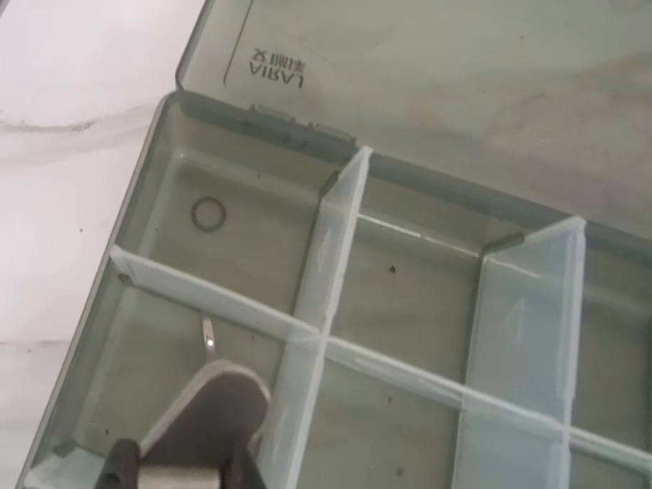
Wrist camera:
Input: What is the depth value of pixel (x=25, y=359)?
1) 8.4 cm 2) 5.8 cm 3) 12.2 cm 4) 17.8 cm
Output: 4
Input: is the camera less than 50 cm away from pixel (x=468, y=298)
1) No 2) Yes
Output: 2
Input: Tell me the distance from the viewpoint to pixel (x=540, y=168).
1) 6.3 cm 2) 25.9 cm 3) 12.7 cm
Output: 2
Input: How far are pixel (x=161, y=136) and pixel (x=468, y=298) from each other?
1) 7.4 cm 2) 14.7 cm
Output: 2
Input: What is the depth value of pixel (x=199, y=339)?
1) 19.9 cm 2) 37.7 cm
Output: 1
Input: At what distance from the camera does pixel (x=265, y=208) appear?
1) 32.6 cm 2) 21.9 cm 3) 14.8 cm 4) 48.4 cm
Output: 2
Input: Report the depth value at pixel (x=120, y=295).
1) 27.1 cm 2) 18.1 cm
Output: 2
